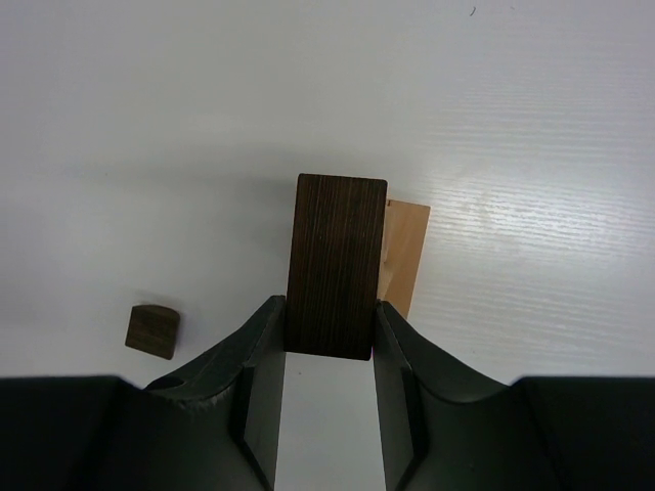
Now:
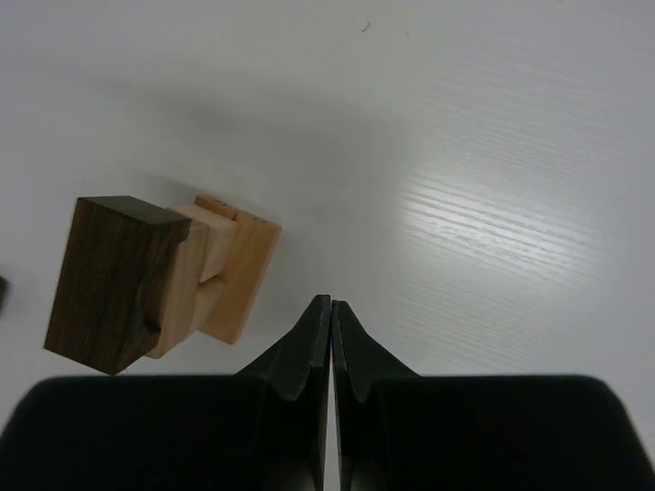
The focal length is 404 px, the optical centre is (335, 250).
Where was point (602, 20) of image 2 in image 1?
out of view
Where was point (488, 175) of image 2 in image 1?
[619, 112]
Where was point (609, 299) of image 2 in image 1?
out of view
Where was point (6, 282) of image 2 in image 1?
[180, 314]
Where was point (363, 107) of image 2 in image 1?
[484, 80]
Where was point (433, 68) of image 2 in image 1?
[543, 29]
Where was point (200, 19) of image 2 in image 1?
[320, 42]
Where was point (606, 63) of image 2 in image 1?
out of view
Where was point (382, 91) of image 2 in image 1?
[498, 62]
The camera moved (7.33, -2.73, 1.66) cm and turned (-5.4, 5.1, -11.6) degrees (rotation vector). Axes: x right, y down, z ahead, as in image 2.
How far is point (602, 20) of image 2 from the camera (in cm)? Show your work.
Same point in image 1: out of view, so can't triangulate
Depth ~ 20.1 cm
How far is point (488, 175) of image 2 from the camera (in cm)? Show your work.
Same point in image 1: (619, 112)
Lens distortion: small
Corrected for the turn = (619, 112) rotated by (5.4, -5.1, 11.6) degrees = (600, 134)
Disparity in x = 600 - 488 = 112 px
Pixels from centre = 600 - 335 = 265 px
Depth = (focal length * move right - pixels from centre * move ahead) / disparity = (404 * 7.33 - 265 * 1.66) / 112 = (2961.32 - 439.9) / 112 = 2521.42 / 112 = 22.5 cm
